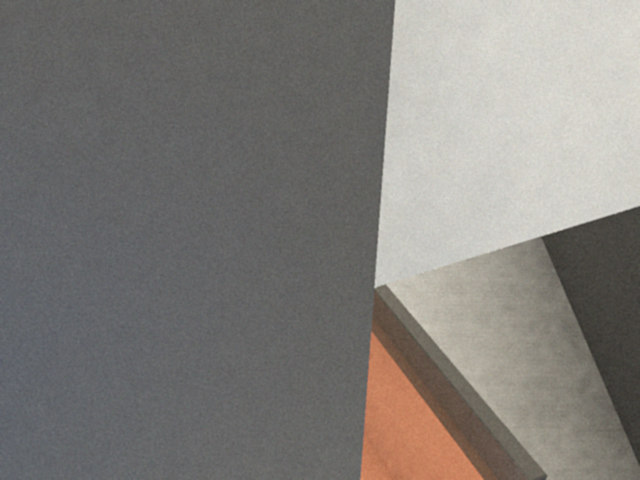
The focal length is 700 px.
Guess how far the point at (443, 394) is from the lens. about 46.4 cm
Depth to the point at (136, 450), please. about 20.5 cm
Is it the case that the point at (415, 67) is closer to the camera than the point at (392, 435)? yes
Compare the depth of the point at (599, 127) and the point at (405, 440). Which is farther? the point at (405, 440)
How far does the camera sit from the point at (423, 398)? about 47.6 cm
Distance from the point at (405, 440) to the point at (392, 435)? about 2.2 cm
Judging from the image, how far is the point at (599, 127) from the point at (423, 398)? about 26.9 cm
